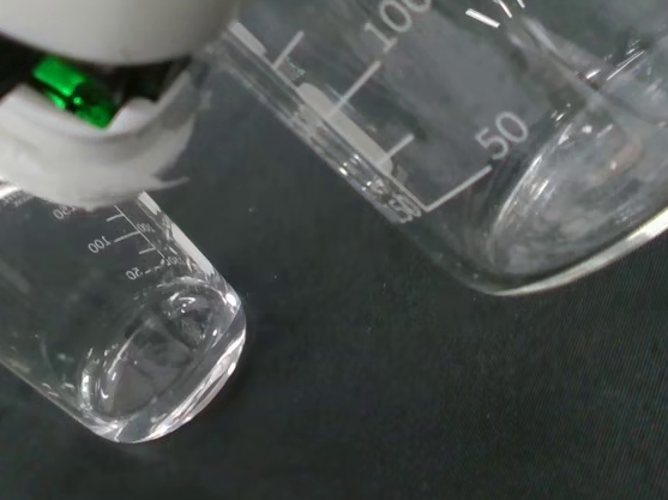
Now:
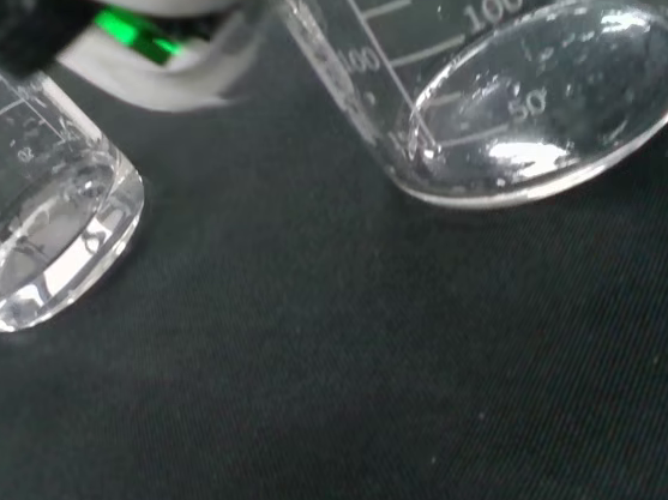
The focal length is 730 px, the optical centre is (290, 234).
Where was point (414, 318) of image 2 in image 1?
[535, 489]
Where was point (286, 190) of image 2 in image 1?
[389, 333]
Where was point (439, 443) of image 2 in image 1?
out of view
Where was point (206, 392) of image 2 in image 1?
out of view
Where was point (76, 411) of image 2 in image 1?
out of view
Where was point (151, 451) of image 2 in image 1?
out of view
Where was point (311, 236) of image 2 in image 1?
[422, 388]
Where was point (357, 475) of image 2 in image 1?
out of view
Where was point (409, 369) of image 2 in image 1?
out of view
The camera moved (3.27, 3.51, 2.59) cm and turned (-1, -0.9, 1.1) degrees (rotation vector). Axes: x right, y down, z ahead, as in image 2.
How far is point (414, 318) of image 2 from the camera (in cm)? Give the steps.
Same point in image 1: (535, 489)
Lens distortion: small
With the camera's turn undone = (535, 489) rotated by (1, 0.9, -1.1) degrees = (551, 471)
Parallax in y = 471 - 318 = 153 px
Pixels from centre = 471 - 234 = 237 px
Depth = (focal length * move down - pixels from centre * move ahead) / parallax = (730 * 3.51 - 237 * 2.59) / 153 = (2562.3 - 613.83) / 153 = 1948.47 / 153 = 12.7 cm
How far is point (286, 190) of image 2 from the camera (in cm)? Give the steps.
Same point in image 1: (389, 333)
Lens distortion: small
With the camera's turn undone = (389, 333) rotated by (1, 0.9, -1.1) degrees = (402, 318)
Parallax in y = 318 - 190 = 128 px
Pixels from centre = 318 - 234 = 84 px
Depth = (focal length * move down - pixels from centre * move ahead) / parallax = (730 * 3.51 - 84 * 2.59) / 128 = (2562.3 - 217.56) / 128 = 2344.74 / 128 = 18.3 cm
